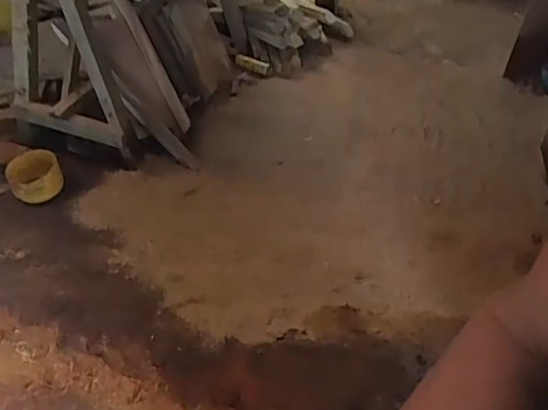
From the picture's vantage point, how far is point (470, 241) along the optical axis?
1.73 m

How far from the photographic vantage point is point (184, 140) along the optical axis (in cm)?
192.5

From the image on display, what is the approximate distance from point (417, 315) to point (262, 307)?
40.2 centimetres

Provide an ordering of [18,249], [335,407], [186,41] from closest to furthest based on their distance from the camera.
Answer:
1. [335,407]
2. [18,249]
3. [186,41]

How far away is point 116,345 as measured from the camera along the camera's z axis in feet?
4.48

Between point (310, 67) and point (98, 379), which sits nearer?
point (98, 379)

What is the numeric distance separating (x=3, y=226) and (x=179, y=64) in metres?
0.82

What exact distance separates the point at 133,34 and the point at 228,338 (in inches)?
43.85

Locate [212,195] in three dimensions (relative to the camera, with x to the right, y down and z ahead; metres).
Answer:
(-0.183, -0.029, 1.647)

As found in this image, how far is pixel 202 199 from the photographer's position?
164.2 cm

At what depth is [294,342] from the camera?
1.35m

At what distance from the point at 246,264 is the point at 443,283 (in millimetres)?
560

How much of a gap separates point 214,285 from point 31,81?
867 millimetres

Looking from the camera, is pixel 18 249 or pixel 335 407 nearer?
pixel 335 407

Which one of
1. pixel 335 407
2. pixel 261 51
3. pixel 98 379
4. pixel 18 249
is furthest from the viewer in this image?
pixel 261 51

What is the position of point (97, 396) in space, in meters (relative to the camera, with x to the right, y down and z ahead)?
(-0.431, 0.469, 1.351)

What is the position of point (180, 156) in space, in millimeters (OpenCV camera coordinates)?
(-314, -165, 1863)

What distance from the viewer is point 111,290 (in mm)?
1484

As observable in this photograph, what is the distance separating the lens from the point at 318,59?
7.929 feet

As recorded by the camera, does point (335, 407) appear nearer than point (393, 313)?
Yes

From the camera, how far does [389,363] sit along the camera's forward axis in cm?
128.6

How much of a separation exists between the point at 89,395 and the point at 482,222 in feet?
4.16

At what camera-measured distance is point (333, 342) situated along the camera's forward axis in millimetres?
1363
